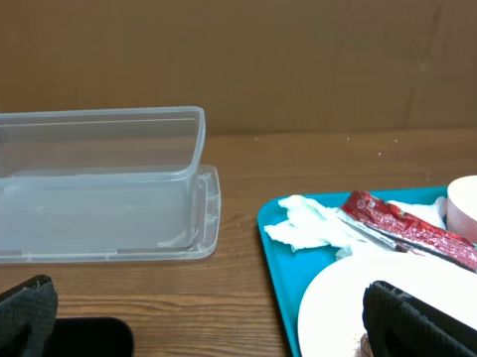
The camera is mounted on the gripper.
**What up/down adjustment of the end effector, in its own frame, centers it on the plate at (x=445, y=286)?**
Down by 127 mm

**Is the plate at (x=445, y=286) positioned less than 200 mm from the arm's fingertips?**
No

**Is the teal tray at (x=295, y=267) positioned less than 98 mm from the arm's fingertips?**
No

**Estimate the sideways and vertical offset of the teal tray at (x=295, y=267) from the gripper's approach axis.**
Right by 81 mm, down by 143 mm

